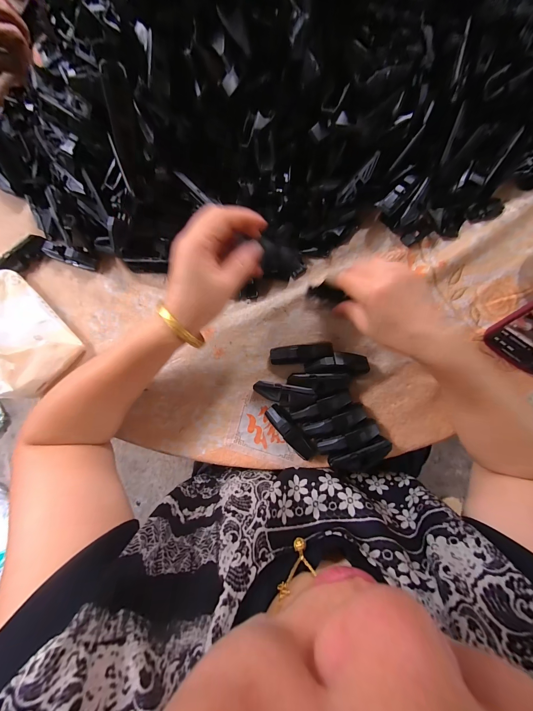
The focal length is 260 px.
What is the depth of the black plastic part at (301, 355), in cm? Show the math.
Endpoints: (269, 358), (333, 351)
Actual size ≈ 7.8 cm
Size in the image = √((333 - 269)² + (358 - 351)²) = 64 px
Depth = focal length × actual size / size in the image = 260 × 7.8 / 64 = 31.7 cm
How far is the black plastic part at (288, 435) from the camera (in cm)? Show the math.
Endpoints: (269, 407), (312, 458)
Actual size ≈ 7.9 cm
Size in the image = √((312 - 269)² + (458 - 407)²) = 67 px
Depth = focal length × actual size / size in the image = 260 × 7.9 / 67 = 30.7 cm
